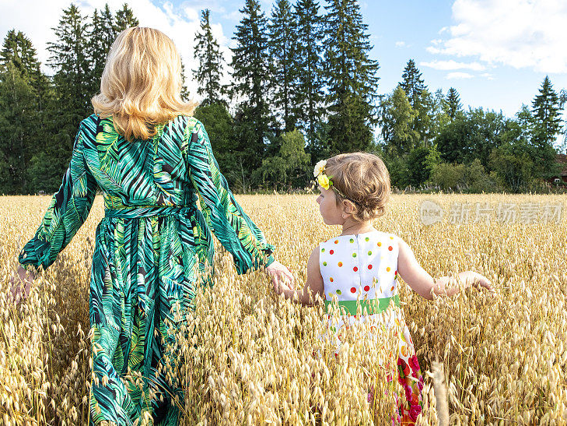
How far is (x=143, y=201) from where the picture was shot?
5.90ft

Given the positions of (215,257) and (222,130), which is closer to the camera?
(215,257)

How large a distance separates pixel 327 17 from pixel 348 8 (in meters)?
2.06

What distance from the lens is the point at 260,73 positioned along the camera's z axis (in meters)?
37.8

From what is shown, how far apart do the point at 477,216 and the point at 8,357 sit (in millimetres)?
5907

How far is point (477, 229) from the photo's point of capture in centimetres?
463

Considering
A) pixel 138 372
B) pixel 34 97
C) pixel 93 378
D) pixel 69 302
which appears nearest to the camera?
pixel 93 378

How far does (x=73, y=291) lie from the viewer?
2.55 m

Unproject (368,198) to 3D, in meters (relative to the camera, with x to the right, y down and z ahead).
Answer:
(0.41, -0.07, 1.95)

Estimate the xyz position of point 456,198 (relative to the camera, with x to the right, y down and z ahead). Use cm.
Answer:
(491, -42, 1155)

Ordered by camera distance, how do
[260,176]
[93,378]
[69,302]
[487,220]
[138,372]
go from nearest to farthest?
[93,378], [138,372], [69,302], [487,220], [260,176]

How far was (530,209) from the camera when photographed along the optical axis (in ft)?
21.0

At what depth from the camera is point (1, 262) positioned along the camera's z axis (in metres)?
3.10

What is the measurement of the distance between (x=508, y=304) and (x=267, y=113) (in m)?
37.0

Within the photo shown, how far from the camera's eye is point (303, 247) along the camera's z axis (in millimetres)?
3530

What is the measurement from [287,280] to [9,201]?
50.3 feet

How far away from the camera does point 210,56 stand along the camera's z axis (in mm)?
41121

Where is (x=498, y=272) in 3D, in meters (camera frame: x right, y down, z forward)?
(1.59, 0.44, 3.01)

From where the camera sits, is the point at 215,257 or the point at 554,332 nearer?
the point at 554,332

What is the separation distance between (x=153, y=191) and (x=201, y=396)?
885 millimetres

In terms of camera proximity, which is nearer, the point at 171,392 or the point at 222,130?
the point at 171,392

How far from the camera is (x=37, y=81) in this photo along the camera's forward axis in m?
44.5

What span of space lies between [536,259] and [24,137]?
50.8 meters
